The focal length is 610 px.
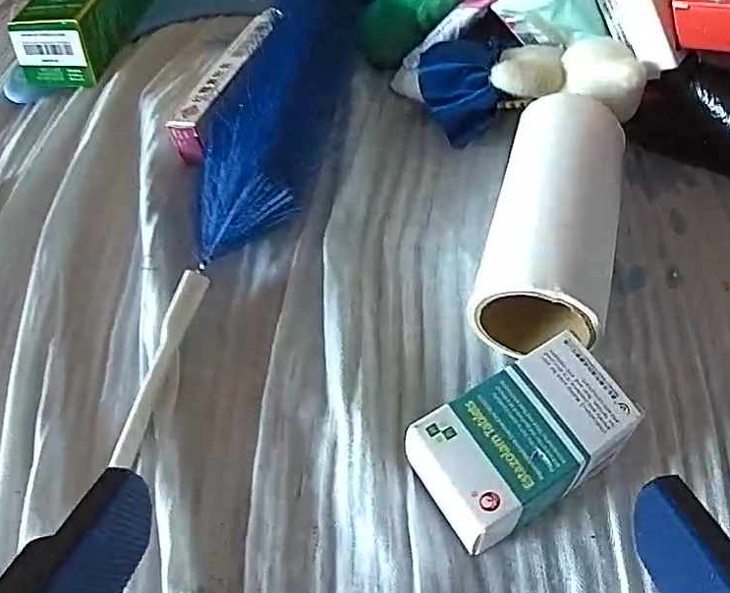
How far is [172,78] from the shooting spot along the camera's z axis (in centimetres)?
32.4

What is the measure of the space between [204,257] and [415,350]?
0.289ft

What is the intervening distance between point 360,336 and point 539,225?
7.5cm

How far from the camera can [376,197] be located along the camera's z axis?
0.830ft

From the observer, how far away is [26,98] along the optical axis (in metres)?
0.333

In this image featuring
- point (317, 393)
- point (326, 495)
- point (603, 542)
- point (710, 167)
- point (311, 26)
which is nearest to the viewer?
point (603, 542)

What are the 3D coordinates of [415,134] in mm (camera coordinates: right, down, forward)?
(23, -75, 272)

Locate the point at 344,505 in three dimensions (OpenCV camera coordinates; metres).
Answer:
(-0.007, 0.066, 0.185)

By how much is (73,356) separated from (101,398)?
0.083 feet

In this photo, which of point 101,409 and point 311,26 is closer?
point 101,409

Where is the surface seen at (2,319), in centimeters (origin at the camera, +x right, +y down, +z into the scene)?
(-16.6, 1.0, 24.1)

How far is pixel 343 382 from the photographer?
20.8 centimetres

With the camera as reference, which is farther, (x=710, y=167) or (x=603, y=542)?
(x=710, y=167)

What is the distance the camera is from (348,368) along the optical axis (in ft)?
0.692

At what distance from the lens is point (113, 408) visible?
0.212 metres

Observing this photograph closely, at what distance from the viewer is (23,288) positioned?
0.249 m

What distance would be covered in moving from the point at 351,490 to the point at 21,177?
254mm

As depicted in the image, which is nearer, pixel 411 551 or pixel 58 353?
pixel 411 551

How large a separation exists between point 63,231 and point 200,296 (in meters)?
0.102

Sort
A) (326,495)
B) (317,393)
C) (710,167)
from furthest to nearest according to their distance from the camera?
1. (710,167)
2. (317,393)
3. (326,495)

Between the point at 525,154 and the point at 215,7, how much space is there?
10.10 inches

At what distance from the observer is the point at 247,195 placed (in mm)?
230

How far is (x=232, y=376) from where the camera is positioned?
215mm
